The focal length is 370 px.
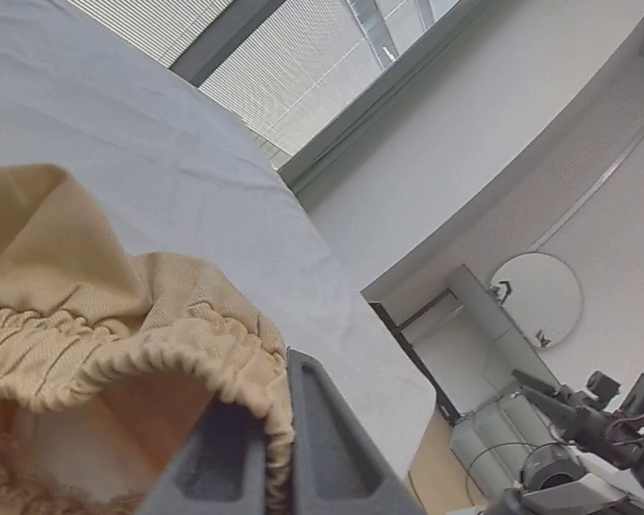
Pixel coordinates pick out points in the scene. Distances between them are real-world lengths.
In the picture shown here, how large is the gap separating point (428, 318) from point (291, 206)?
169.6cm

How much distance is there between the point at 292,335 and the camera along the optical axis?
70.5 centimetres

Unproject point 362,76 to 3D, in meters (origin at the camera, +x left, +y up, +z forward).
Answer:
(-0.258, 1.042, 2.000)

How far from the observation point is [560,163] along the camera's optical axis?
2404mm

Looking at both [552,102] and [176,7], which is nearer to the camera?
[176,7]

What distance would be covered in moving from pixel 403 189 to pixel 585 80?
1285 mm

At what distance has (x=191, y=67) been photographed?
1320mm

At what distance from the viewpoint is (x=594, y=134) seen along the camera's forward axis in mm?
2316

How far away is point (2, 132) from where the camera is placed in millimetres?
351

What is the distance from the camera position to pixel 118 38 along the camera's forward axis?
36.89 inches

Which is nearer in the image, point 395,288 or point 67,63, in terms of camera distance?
point 67,63

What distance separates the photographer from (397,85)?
201.5cm

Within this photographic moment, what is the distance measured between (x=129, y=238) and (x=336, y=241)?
179.7 cm

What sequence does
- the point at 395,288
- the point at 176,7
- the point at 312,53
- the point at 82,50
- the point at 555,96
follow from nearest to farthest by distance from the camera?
the point at 82,50, the point at 176,7, the point at 312,53, the point at 555,96, the point at 395,288

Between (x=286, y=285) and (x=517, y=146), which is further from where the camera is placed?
(x=517, y=146)

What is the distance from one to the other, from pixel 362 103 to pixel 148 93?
4.639 feet

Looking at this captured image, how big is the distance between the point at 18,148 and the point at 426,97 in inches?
84.64

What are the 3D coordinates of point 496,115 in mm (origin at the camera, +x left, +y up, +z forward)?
(-1027, 765, 1943)

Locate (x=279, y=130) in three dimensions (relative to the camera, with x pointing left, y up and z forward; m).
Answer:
(0.227, 0.700, 1.959)

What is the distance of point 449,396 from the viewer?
2.692 m

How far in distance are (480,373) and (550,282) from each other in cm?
79.0

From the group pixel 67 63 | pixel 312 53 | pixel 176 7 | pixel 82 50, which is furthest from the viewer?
pixel 312 53

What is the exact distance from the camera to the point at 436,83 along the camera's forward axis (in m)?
2.040
